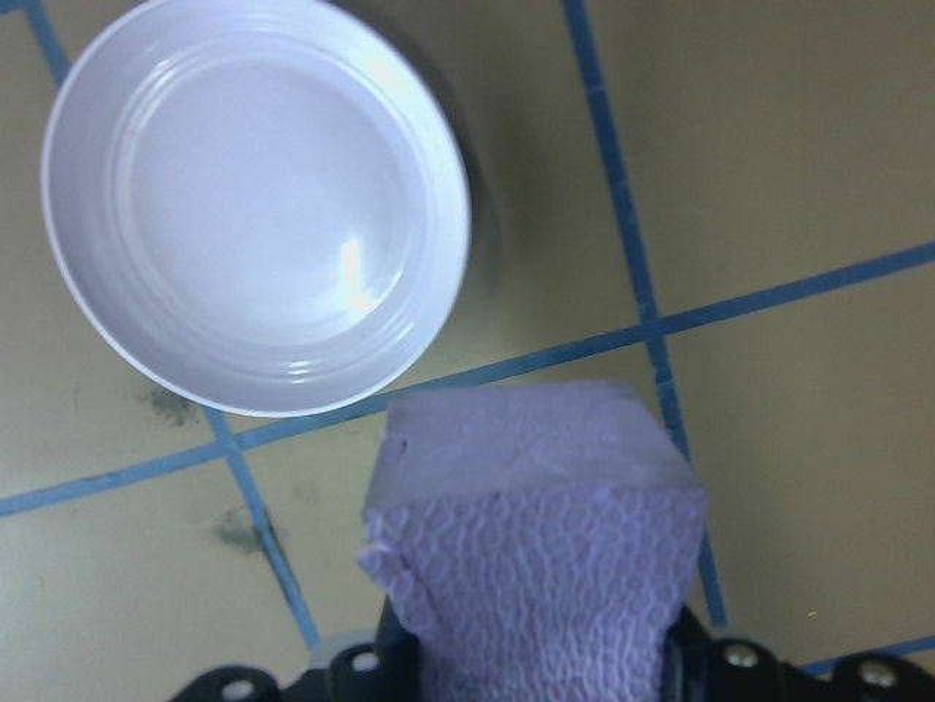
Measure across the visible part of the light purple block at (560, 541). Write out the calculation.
Physical size: about 6.3 cm
Opposite edges: (365, 541), (701, 541)
Size in pixels = 701 - 365 = 336 px
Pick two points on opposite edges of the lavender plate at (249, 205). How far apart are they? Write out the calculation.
Physical size: about 20.0 cm
Opposite edges: (43, 209), (469, 209)
Size in pixels = 469 - 43 = 426 px
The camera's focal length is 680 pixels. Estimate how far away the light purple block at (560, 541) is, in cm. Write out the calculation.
Distance = focal length * physical size / size in pixels = 680 * 6.3 / 336 = 12.8 cm
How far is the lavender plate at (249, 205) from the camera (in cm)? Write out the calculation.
Distance = focal length * physical size / size in pixels = 680 * 20.0 / 426 = 31.9 cm
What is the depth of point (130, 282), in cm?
34.1
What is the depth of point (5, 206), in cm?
34.0
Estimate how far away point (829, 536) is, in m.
0.39
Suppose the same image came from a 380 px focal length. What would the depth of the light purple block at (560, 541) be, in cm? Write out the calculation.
Distance = focal length * physical size / size in pixels = 380 * 6.3 / 336 = 7.1 cm
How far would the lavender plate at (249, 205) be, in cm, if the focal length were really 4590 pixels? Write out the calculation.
Distance = focal length * physical size / size in pixels = 4590 * 20.0 / 426 = 215.5 cm
